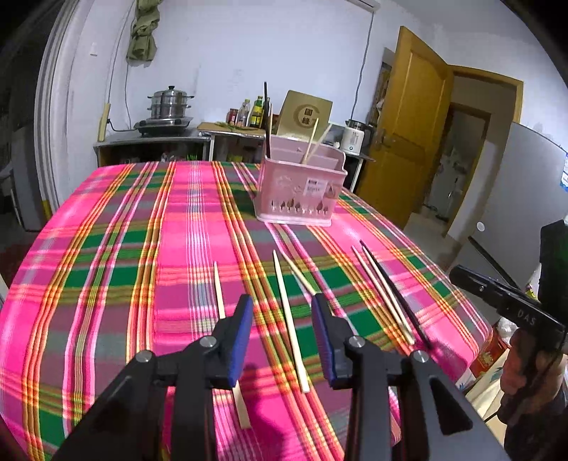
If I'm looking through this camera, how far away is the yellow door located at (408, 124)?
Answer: 135.8 centimetres
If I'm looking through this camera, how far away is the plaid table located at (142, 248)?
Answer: 25.5 centimetres
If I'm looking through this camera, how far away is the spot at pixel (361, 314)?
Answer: 24.3 centimetres
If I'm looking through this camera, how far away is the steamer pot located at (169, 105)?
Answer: 98.1 centimetres
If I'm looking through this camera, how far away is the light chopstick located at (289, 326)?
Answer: 21.1 centimetres
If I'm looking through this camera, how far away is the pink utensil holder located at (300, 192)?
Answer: 36.2 centimetres
